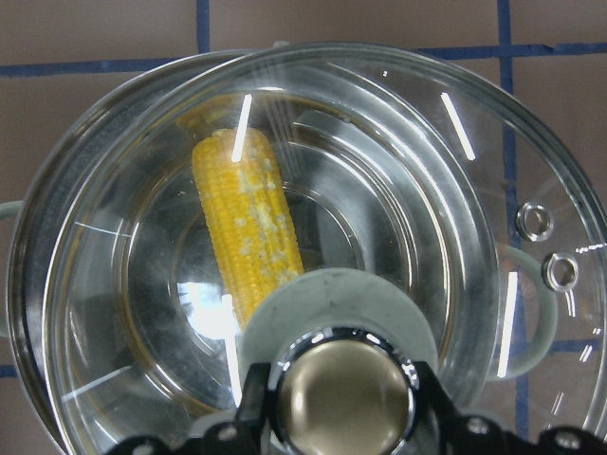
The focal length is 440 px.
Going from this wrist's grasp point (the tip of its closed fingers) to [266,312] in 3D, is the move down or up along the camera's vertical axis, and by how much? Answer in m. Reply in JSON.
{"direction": "up", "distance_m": 0.029}

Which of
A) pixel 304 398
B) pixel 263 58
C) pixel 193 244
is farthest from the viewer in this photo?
pixel 193 244

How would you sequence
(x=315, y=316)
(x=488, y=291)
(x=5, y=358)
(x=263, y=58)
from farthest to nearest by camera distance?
(x=5, y=358) > (x=488, y=291) > (x=263, y=58) > (x=315, y=316)

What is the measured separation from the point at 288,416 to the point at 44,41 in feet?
1.172

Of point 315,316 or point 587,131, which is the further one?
point 587,131

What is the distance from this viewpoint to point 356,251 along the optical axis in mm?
290

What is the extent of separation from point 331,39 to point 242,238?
0.191 m

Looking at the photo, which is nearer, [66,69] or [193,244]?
[193,244]

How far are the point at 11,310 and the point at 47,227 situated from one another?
42 millimetres

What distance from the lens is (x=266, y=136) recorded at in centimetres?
24.7

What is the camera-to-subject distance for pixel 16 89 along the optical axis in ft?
1.126

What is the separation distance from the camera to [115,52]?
344 mm

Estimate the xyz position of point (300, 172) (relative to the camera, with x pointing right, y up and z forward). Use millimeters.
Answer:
(-6, 32, 268)

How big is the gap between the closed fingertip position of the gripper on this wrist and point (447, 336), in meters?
0.092

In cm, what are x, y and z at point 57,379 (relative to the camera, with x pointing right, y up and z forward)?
(-11.7, -7.2, 20.3)

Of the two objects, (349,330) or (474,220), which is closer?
(349,330)

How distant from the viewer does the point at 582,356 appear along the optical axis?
344mm

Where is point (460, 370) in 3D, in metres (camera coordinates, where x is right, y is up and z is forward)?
(0.076, -0.074, 0.221)

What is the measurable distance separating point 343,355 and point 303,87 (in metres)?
0.134

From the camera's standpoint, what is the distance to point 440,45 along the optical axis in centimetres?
34.7

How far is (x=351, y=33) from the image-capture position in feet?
1.136

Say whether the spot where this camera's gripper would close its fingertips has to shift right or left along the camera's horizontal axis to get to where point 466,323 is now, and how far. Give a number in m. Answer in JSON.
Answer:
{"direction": "right", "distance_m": 0.070}

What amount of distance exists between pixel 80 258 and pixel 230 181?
3.37 inches

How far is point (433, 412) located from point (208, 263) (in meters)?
0.169

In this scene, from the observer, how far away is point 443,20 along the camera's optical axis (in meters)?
0.347

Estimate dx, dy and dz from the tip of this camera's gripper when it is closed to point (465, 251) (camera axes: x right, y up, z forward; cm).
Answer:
(6.9, 4.6, 6.5)

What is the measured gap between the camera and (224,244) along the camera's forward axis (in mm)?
248
